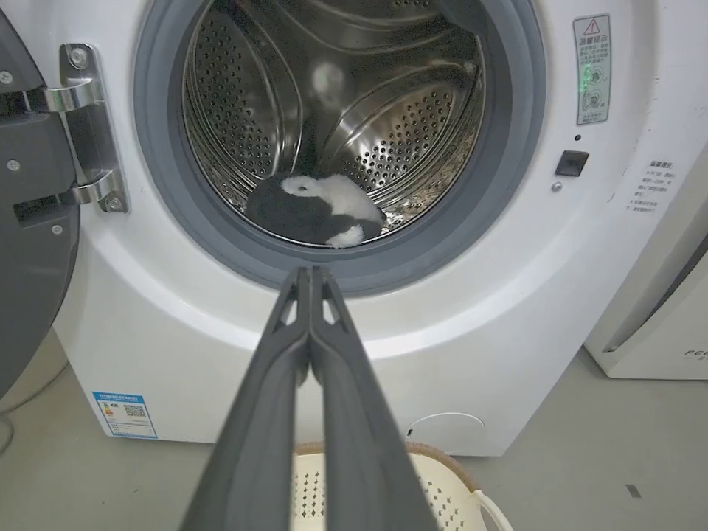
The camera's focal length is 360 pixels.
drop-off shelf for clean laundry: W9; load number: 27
From where the camera is, is pixel 296,209 the more distant one compared to pixel 426,282? (yes/no)
Answer:
Yes
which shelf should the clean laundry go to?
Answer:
the clean laundry should go to shelf W9.
Is the camera closer to pixel 110,40 than to the point at 317,210? (yes/no)
Answer:
Yes
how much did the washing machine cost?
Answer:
i can't tell its price from the photo.
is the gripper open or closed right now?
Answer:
the gripper looks closed, with its tips together.
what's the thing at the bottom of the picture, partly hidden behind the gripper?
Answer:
it's a cream-coloured basket with small holes in it.
